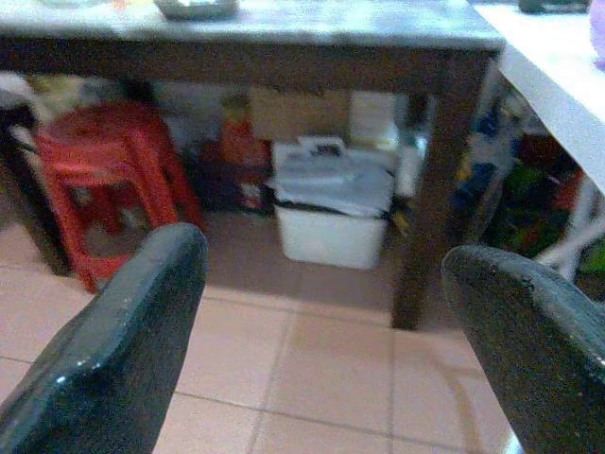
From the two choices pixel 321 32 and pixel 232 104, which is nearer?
pixel 321 32

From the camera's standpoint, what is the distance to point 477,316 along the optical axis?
8.9 cm

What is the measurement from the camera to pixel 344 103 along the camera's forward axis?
1095mm

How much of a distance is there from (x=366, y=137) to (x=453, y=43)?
64.1 centimetres

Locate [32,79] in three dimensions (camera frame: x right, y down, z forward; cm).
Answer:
(-93.0, -49.8, 129.4)

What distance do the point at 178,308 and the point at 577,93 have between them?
0.398 m

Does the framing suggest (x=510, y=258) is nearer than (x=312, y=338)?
Yes

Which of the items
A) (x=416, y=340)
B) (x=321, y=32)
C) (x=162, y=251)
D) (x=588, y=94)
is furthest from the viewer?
(x=416, y=340)

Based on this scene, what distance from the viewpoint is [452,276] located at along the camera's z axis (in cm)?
10.1

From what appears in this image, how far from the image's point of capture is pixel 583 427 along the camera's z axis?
0.060 meters

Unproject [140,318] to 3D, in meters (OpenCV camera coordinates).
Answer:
(-0.027, 0.015, 0.063)

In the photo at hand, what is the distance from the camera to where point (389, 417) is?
2.678 ft

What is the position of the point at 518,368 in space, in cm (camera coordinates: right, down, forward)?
(4.1, 2.7, 7.4)

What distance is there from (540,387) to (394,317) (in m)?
0.930

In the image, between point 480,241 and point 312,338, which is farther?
point 480,241

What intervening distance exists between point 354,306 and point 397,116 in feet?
1.918

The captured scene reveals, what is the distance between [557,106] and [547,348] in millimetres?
382

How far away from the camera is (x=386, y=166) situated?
1142 millimetres

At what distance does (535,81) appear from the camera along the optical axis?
1.379 ft

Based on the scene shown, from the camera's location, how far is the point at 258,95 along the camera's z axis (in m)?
1.113

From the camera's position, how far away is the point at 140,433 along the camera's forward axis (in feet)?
0.218

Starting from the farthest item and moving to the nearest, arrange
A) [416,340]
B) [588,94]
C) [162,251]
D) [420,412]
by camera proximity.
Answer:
1. [416,340]
2. [420,412]
3. [588,94]
4. [162,251]

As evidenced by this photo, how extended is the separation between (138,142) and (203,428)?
65.2cm
